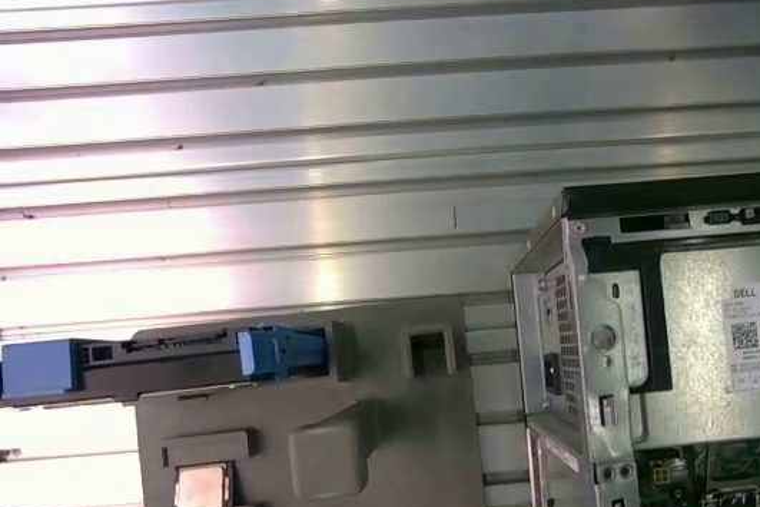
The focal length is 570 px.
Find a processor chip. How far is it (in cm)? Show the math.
Position in the image: (202, 486)
Edges: (175, 491), (229, 491)
Size in pixels = 229 - 175 = 54 px
Physical size: about 3.4 cm
Depth = focal length * physical size / size in pixels = 570 * 3.4 / 54 = 35.9 cm
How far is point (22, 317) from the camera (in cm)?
37.4
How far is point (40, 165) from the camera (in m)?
0.379
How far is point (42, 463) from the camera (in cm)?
37.1
